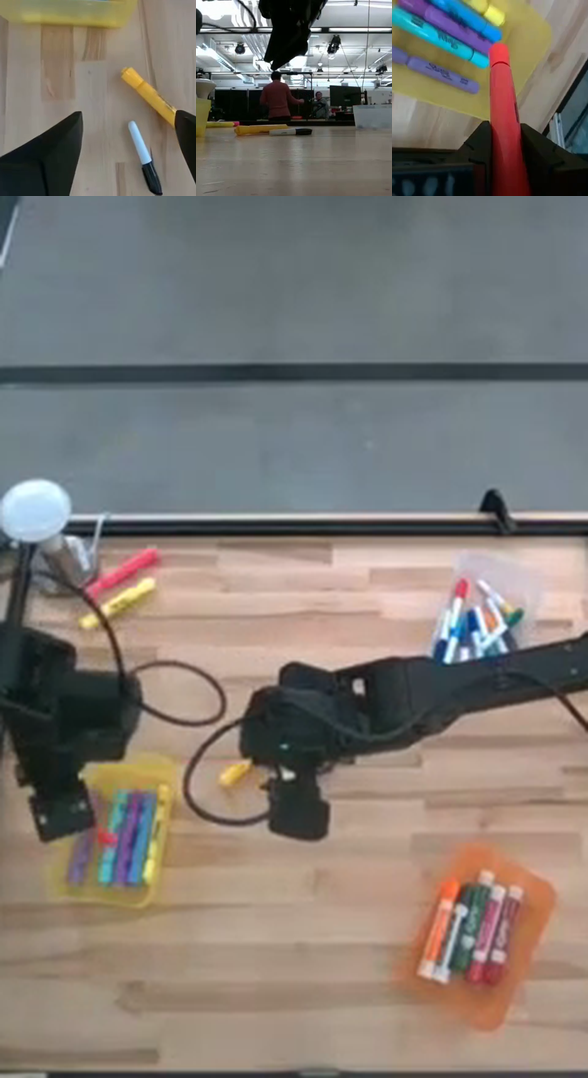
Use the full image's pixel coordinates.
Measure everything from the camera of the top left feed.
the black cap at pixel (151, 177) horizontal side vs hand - right
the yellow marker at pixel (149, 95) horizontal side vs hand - right
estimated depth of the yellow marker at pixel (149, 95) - 23 cm
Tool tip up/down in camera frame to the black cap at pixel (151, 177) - down
